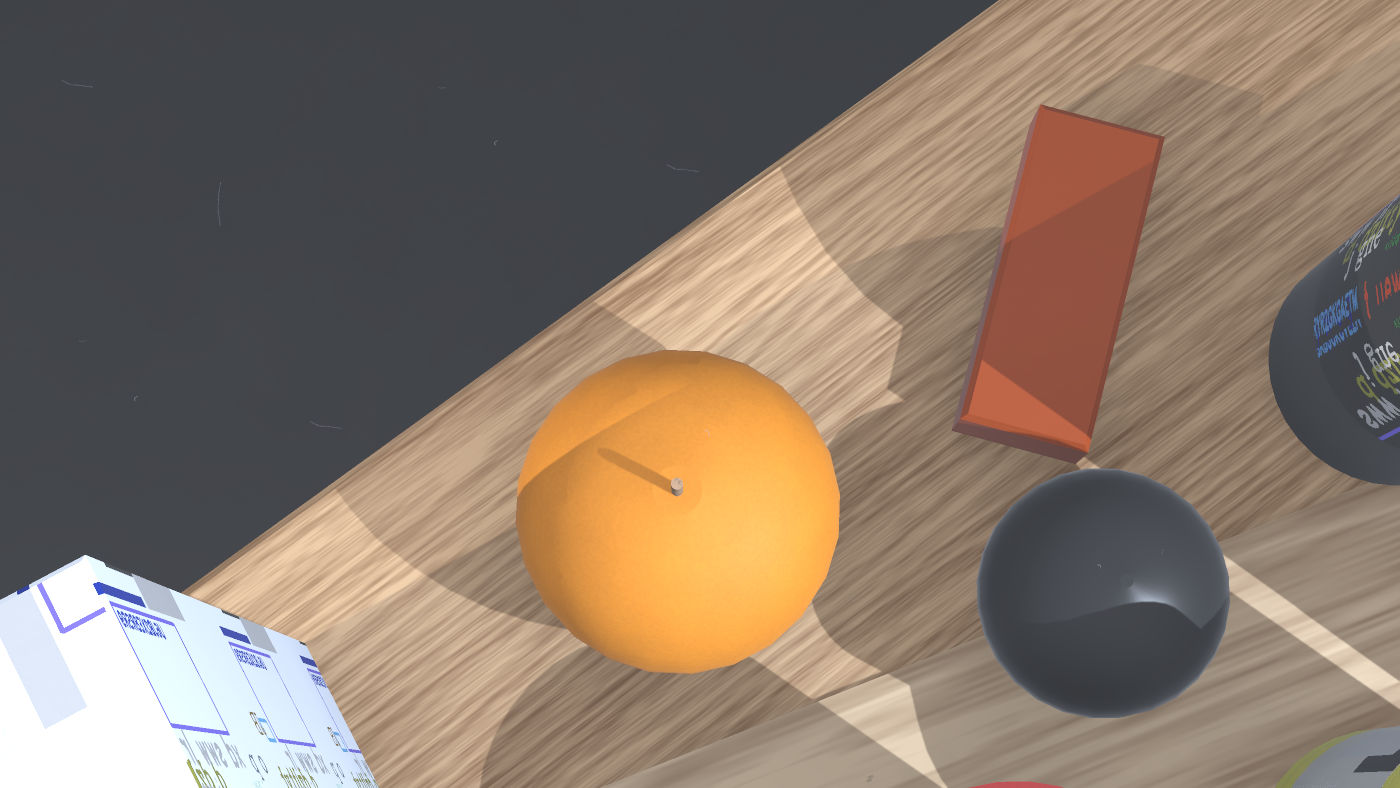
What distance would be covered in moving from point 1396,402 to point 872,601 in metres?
0.132

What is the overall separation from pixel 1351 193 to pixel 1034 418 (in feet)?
0.347

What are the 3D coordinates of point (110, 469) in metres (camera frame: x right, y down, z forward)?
(-0.354, 0.045, 1.308)

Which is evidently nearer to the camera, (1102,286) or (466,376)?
(1102,286)

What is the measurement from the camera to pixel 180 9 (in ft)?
4.465

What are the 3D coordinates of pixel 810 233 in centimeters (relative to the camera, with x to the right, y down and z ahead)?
(2.8, -4.0, 54.2)

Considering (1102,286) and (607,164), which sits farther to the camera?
(607,164)

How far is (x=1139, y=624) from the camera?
1.535ft

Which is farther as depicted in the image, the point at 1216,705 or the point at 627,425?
the point at 1216,705

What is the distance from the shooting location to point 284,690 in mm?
452

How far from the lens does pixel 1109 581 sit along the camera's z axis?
0.468 metres

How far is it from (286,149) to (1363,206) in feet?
2.988

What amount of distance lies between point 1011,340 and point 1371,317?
90mm

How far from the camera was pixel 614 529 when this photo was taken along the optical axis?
462 millimetres

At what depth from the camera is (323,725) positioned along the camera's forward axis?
479 millimetres

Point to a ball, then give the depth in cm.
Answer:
(1103, 593), 46.8 cm

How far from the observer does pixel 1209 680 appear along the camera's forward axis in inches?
20.50

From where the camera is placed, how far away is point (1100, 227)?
522 millimetres
